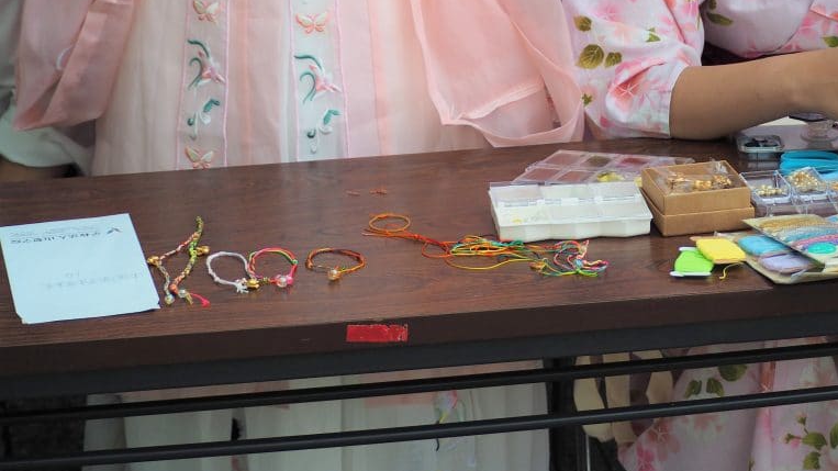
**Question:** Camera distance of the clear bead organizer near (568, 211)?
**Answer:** The camera is 2110 millimetres from the clear bead organizer near (568, 211).

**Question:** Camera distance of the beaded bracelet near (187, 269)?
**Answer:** The camera is 2030 millimetres from the beaded bracelet near (187, 269).

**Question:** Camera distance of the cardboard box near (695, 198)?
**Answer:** The camera is 2097 millimetres from the cardboard box near (695, 198).

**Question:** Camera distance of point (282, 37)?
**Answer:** The camera is 2313 millimetres from point (282, 37).

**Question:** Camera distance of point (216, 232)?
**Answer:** The camera is 2124 millimetres from point (216, 232).

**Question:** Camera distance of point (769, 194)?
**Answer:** The camera is 2170 millimetres from point (769, 194).

